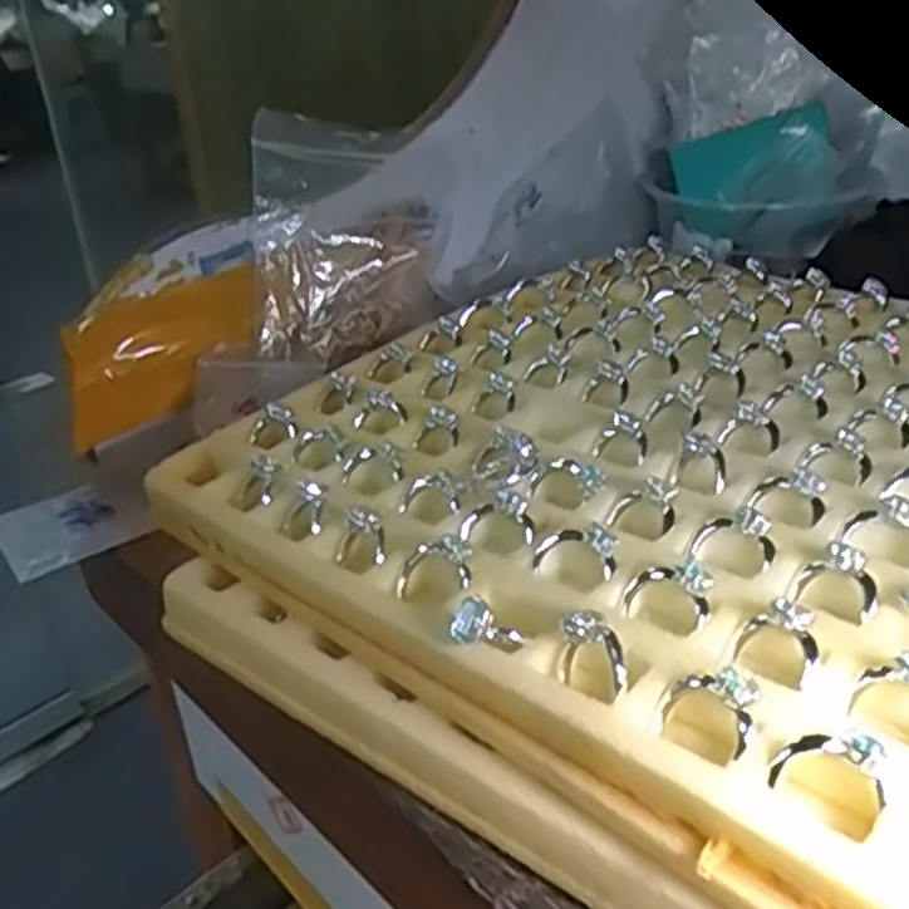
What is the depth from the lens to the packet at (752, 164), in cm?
45.0
